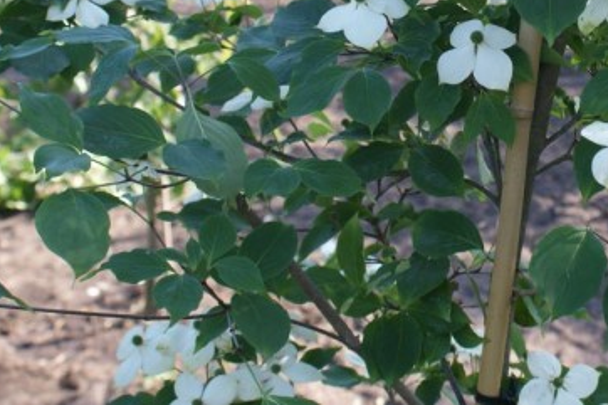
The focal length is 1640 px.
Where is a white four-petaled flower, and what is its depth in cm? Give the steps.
Pixel: (363, 15)
Edge pixels: (318, 27), (407, 4)
Size in the image = sqrt((407 - 318)**2 + (27 - 4)**2) = 92 px
Physical size ~ 7.9 cm
Depth = focal length * physical size / size in the image = 1640 * 7.9 / 92 = 140.8 cm
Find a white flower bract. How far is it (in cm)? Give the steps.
Pixel: (477, 56)
Edge pixels: (439, 61), (514, 42)
Size in the image = sqrt((514 - 439)**2 + (61 - 42)**2) = 77 px
Physical size ~ 6.6 cm
Depth = focal length * physical size / size in the image = 1640 * 6.6 / 77 = 140.6 cm
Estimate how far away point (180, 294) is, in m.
1.347
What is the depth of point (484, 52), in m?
1.399
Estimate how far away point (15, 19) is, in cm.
166.6
